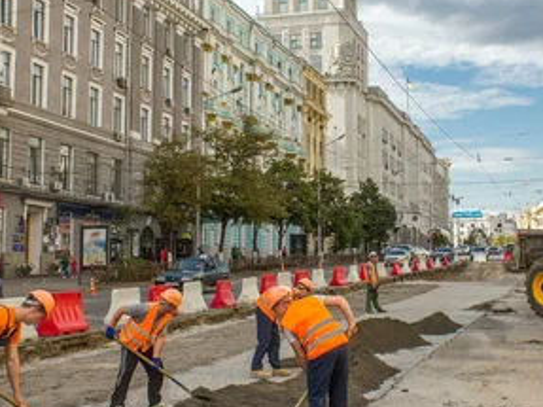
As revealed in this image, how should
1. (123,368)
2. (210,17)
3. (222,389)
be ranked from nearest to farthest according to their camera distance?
(123,368) < (222,389) < (210,17)

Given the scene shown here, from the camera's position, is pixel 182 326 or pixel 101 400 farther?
pixel 182 326

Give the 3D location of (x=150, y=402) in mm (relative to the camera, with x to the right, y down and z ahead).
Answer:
(-1225, 2023, 9222)

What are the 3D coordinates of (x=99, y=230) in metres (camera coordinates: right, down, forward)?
(-7.16, 1.10, 37.85)

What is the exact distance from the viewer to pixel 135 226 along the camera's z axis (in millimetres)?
50459

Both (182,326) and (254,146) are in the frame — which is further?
(254,146)

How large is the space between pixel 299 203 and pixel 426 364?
172 feet

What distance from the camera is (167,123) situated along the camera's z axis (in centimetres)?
5499

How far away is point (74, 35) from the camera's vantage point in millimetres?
45423

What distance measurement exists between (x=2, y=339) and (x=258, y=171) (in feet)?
150

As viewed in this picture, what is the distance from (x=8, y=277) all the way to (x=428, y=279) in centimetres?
2155

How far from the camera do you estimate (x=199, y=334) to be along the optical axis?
18.4 m

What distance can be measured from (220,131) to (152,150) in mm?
4055

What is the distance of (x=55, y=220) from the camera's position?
141 feet

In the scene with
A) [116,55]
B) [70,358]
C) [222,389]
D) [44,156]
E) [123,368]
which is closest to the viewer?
[123,368]

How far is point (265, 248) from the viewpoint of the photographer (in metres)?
74.4

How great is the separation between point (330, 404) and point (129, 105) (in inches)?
1738

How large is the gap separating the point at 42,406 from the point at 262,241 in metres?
63.9

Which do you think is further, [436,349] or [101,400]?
[436,349]

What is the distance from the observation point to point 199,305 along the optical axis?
2331 centimetres

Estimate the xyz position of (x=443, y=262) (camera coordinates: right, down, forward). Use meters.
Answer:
(12.96, 4.42, 66.21)

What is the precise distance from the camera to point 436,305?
26842mm

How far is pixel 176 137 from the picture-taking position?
4940cm
